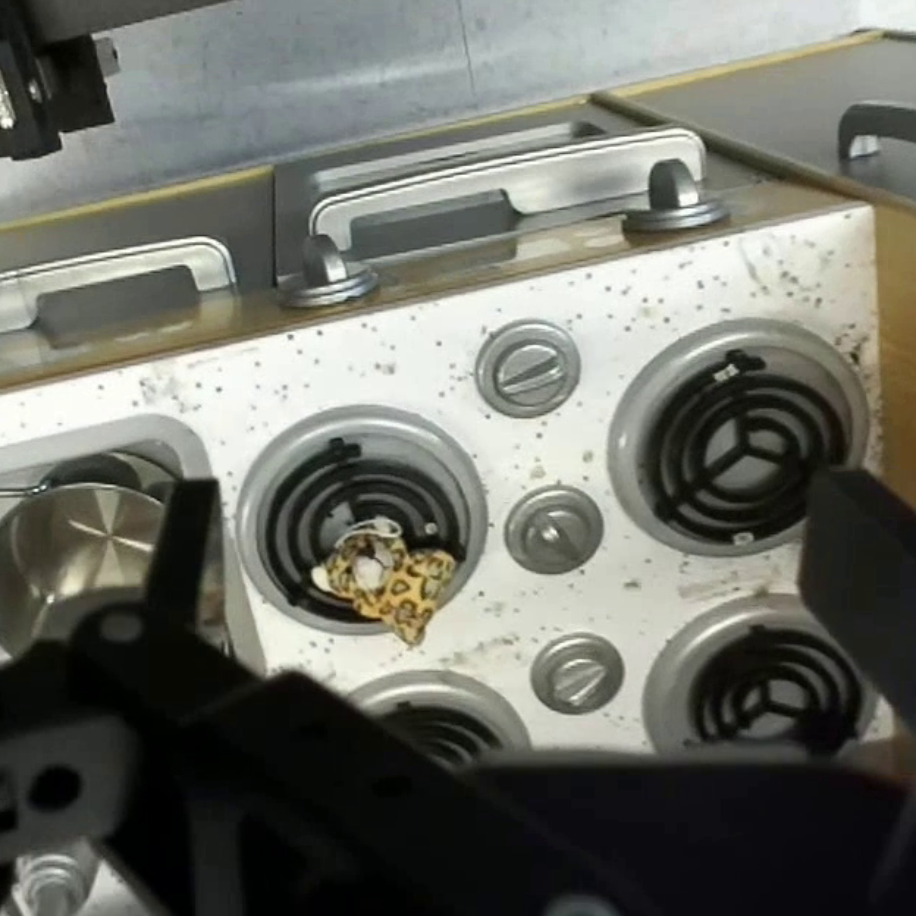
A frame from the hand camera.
The distance of the knob at (x=580, y=661) from the burner at (x=743, y=414) is about 16.1 centimeters.
From the image, the width of the knob at (x=580, y=661) is estimated at 5.1 centimeters.
